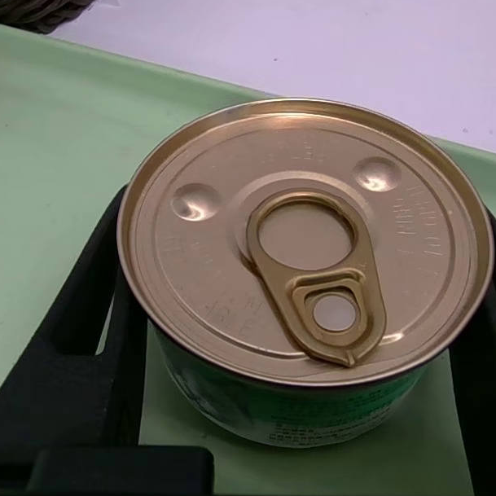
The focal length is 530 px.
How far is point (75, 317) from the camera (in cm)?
9.5
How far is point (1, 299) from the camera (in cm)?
14.0
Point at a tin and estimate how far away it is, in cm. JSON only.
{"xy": [303, 243], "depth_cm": 9.9}
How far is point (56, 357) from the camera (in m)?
0.08
